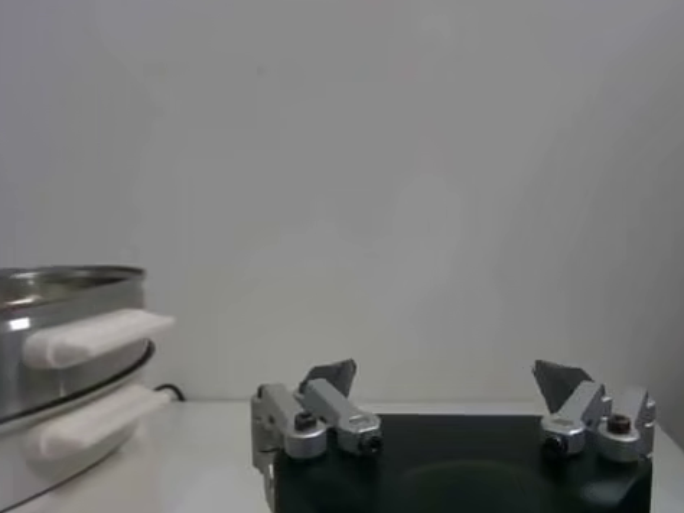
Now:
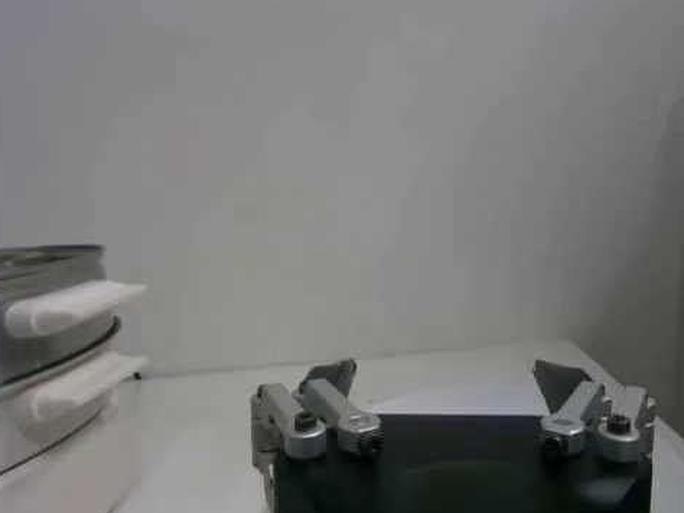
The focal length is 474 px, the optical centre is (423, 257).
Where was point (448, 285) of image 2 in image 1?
[503, 332]
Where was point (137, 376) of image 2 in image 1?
[179, 396]
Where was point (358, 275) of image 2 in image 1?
[408, 313]
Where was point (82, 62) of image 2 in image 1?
[160, 89]
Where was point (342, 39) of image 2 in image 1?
[407, 69]
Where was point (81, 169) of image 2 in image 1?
[149, 190]
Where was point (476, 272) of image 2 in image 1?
[536, 320]
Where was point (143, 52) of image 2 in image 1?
[215, 80]
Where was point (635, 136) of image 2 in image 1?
out of view
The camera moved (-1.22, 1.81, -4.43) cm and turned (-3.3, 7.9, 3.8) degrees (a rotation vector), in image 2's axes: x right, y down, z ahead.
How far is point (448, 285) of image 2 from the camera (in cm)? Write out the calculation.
Same point in image 1: (503, 332)
Lens distortion: small
Corrected for the turn = (503, 332) rotated by (3.3, -7.9, -3.8) degrees = (440, 300)
Parallax in y = 300 - 285 = 15 px
Pixels from centre = 300 - 257 = 43 px
Depth = (focal length * move down - pixels from centre * move ahead) / parallax = (474 * 1.81 - 43 * (-4.43)) / 15 = (857.94 - (-190.49)) / 15 = 1048.43 / 15 = 69.9 cm
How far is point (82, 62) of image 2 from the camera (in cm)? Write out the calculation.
Same point in image 1: (160, 89)
Lens distortion: small
Corrected for the turn = (160, 89) rotated by (3.3, -7.9, -3.8) degrees = (46, 62)
Parallax in x = 46 - 82 = -36 px
Pixels from centre = 46 - 423 = -377 px
Depth = (focal length * move right - pixels from centre * move ahead) / parallax = (474 * (-1.22) - (-377) * (-4.43)) / (-36) = (-578.28 - 1670.11) / (-36) = -2248.39 / (-36) = 62.5 cm
